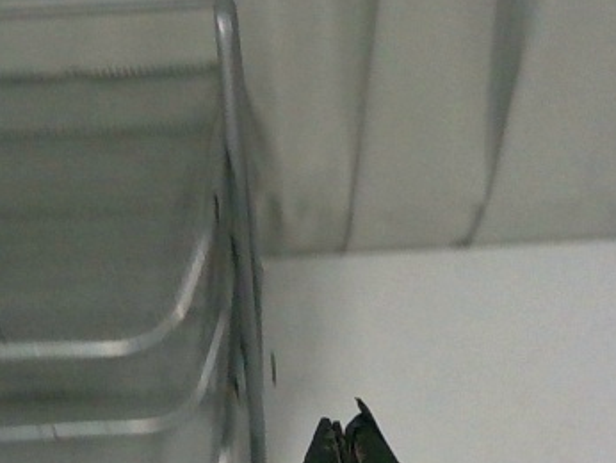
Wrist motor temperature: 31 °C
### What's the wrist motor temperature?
31 °C

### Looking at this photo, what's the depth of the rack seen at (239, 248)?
Roughly 39.1 centimeters

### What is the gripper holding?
Nothing that can be seen

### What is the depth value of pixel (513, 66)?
Roughly 59.1 centimeters

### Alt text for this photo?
Metal rack beside pale, folded fabric

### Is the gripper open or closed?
The gripper looks closed, or nearly so.

